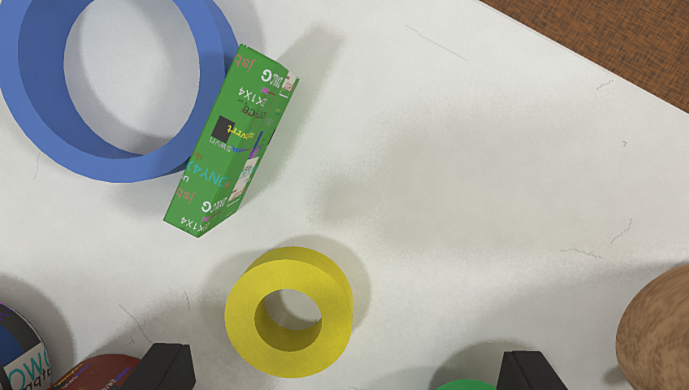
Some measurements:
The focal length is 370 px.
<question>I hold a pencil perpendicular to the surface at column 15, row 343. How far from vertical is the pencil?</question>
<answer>90°.</answer>
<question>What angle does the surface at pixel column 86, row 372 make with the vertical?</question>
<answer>0°.</answer>
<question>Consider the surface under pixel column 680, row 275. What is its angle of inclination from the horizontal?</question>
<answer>83°.</answer>
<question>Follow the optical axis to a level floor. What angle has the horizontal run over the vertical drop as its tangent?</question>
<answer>11°.</answer>
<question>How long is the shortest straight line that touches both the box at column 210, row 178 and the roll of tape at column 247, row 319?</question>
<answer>25mm.</answer>
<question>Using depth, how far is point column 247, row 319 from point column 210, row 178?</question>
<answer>76mm.</answer>
